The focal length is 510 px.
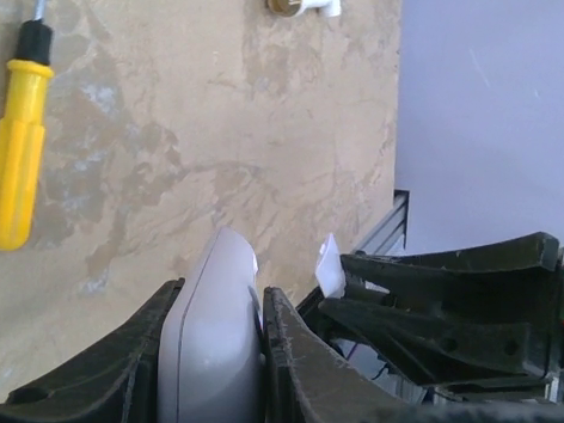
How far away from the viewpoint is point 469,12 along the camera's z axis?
0.698m

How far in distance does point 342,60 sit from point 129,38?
0.306m

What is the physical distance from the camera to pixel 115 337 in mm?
100

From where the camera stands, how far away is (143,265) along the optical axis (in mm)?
313

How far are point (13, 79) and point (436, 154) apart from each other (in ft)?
2.206

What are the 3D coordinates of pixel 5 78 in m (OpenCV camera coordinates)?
(-0.121, -0.058, 0.215)

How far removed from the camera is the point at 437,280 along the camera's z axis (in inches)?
11.61

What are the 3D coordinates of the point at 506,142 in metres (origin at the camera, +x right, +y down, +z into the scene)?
(0.312, -0.096, 0.732)

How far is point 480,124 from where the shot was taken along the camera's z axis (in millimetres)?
740

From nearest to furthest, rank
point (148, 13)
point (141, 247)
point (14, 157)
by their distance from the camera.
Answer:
point (14, 157) → point (148, 13) → point (141, 247)

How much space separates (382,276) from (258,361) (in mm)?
217

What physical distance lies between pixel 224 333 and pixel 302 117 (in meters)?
0.392

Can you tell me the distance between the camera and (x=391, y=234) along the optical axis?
0.792 m

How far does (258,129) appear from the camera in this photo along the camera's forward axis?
1.345ft

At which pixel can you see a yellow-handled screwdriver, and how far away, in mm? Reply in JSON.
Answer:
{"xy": [16, 152], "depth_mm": 209}

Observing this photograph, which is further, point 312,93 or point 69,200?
point 312,93

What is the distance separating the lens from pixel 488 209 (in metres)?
0.776

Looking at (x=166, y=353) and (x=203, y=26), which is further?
(x=203, y=26)
